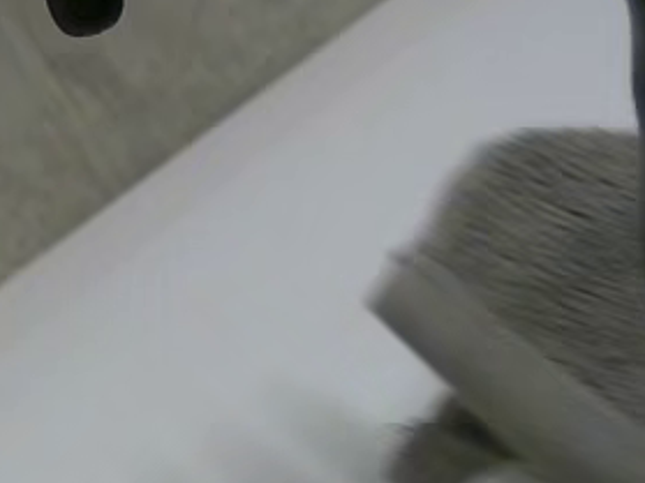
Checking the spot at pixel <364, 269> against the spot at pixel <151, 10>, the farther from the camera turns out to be the spot at pixel <151, 10>.
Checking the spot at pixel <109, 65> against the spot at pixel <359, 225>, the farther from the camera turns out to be the spot at pixel <109, 65>.
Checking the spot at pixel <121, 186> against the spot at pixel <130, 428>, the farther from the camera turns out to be the spot at pixel <121, 186>.
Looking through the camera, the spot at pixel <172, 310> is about 44.7 centimeters away.
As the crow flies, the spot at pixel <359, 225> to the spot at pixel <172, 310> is 10.4 centimeters.
